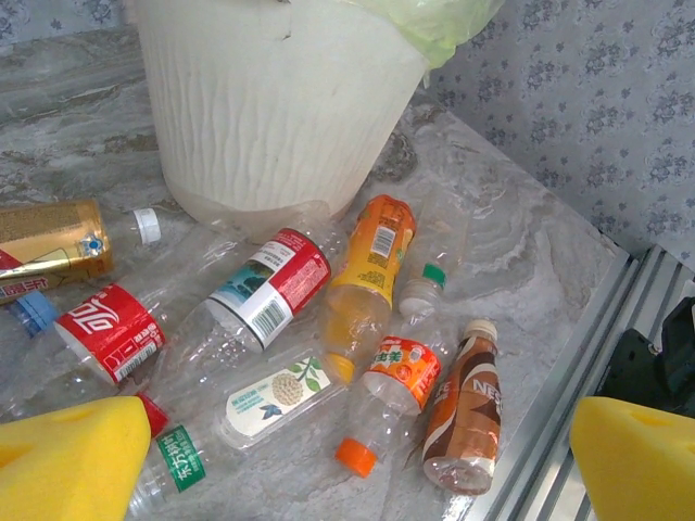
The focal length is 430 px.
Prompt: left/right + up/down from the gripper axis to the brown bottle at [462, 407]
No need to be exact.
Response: Aligning the claw with the brown bottle at [462, 407] in the gripper frame takes 9 centimeters to the right and 19 centimeters down.

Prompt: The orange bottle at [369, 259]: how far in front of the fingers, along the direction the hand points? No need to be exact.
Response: Something like 29 centimeters.

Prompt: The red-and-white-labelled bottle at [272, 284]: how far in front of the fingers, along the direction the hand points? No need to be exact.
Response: Something like 23 centimeters.

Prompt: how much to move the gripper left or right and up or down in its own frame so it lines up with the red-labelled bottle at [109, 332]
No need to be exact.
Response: Aligning the claw with the red-labelled bottle at [109, 332] in gripper coordinates takes 17 centimeters to the left and 10 centimeters down.

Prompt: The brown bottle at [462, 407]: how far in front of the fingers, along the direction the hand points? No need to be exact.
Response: Something like 19 centimeters.

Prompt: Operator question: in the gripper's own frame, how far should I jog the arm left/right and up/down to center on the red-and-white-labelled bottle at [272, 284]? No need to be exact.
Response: The gripper should go 7 centimeters to the left and 9 centimeters down.

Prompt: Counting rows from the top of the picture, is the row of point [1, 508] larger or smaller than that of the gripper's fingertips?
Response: The row number is larger for point [1, 508].

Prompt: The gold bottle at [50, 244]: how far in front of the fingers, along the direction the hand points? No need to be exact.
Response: Something like 22 centimeters.

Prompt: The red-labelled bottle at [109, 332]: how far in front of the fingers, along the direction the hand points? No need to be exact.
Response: Something like 17 centimeters.

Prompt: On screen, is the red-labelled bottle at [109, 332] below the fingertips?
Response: No.

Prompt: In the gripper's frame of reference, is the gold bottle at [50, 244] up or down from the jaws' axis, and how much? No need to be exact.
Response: The TCP, moving up or down in the gripper frame to center on the gold bottle at [50, 244], needs to go 5 centimeters down.

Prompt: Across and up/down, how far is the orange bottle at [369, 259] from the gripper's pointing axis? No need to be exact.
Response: The sideways and vertical offset from the gripper's axis to the orange bottle at [369, 259] is 1 centimeter to the right and 10 centimeters down.

